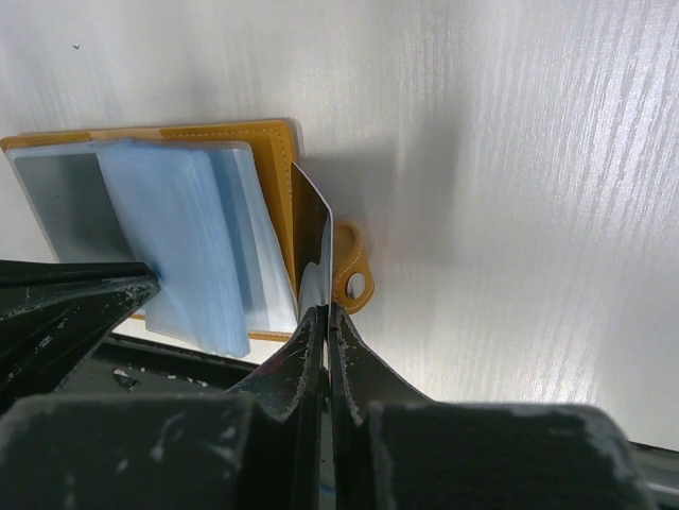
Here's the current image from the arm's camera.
more remote of the point at <220, 17> and the point at <649, 200>: the point at <220, 17>
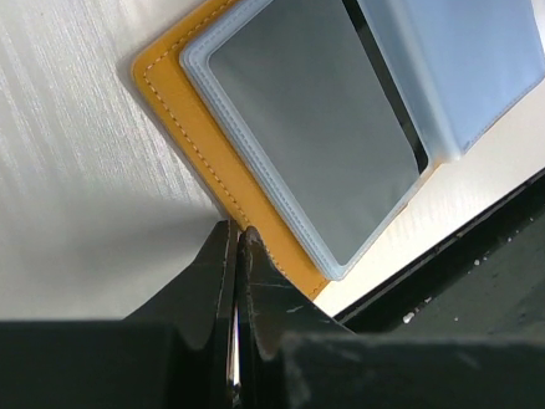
more remote of the point at <64, 313> and the point at <37, 349>: the point at <64, 313>
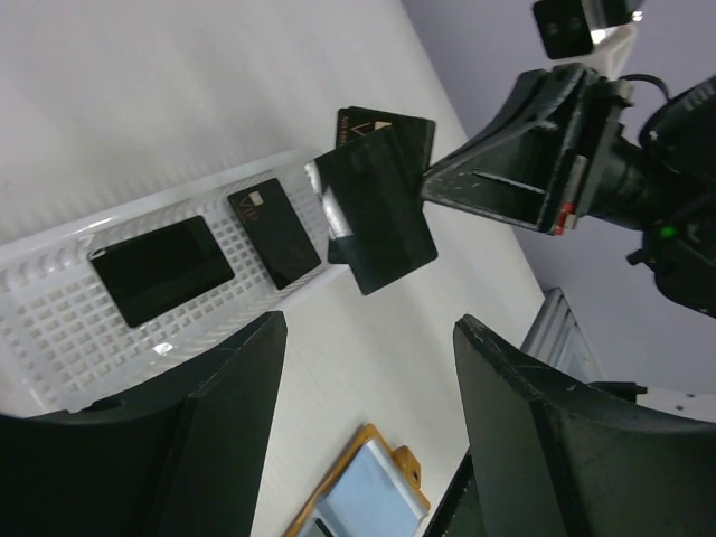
more remote of the point at <273, 345> and the point at <507, 170>: the point at <507, 170>
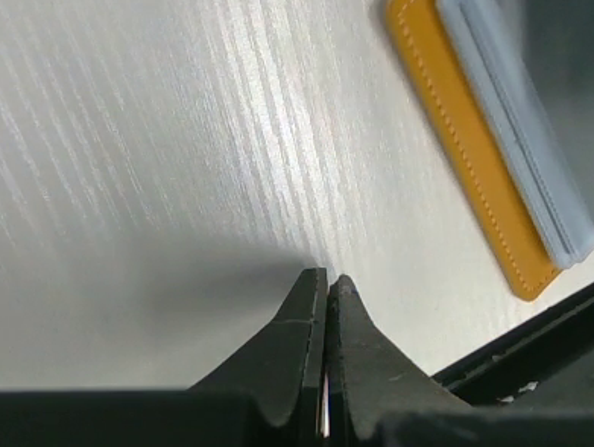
more remote of the point at <271, 174> and the point at <474, 304>: the point at <474, 304>
